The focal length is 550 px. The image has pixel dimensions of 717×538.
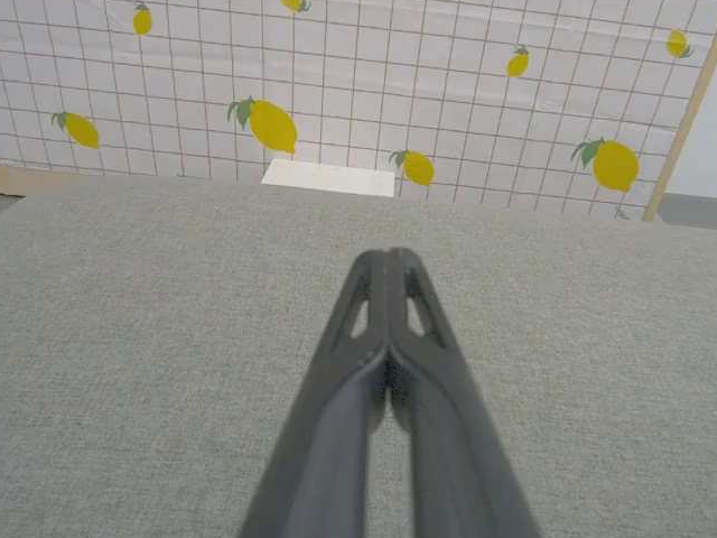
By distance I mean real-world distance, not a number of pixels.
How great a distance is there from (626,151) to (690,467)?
77.5cm

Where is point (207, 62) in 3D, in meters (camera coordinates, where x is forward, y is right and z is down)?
(0.873, -0.245, -0.336)

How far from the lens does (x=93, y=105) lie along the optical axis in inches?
36.78

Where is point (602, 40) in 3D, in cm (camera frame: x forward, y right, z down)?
(80.9, 36.9, -34.7)

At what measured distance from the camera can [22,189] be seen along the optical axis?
3.394 feet

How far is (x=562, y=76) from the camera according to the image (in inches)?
33.25

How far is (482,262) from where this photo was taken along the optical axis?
0.375m

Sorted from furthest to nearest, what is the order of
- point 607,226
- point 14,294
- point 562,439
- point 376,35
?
point 376,35 > point 607,226 > point 14,294 > point 562,439

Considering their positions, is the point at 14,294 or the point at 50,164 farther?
the point at 50,164

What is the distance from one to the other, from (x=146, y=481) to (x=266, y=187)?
26.8cm

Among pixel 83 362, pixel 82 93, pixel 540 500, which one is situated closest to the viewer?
pixel 540 500

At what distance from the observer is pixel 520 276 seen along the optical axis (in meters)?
0.367

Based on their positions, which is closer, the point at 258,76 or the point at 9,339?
the point at 9,339

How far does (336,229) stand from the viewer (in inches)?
15.88

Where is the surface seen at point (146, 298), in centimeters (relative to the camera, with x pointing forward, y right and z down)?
(32.9, -12.6, 1.7)

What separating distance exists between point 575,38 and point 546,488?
0.764 m

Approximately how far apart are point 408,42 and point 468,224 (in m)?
0.518

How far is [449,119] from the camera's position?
902 millimetres

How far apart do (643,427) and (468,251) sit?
0.525ft

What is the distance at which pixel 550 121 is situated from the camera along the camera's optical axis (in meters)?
0.890

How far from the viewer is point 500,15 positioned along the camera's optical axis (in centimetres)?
79.9

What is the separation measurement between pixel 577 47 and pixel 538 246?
56.5 cm

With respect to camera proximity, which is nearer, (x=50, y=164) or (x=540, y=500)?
(x=540, y=500)
